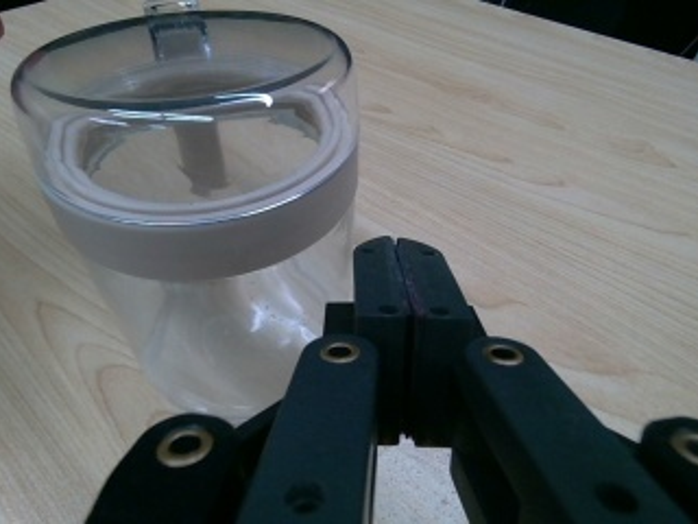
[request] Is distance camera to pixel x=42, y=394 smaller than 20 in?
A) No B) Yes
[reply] B)
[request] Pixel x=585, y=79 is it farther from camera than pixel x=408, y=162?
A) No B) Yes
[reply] B)
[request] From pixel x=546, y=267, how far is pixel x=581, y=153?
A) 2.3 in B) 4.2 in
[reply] B)
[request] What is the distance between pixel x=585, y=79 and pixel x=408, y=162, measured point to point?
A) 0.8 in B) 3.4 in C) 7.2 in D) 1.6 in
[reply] C)
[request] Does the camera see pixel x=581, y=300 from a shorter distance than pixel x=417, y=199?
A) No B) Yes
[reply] B)
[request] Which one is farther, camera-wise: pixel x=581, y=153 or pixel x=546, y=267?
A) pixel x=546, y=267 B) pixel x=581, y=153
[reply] B)
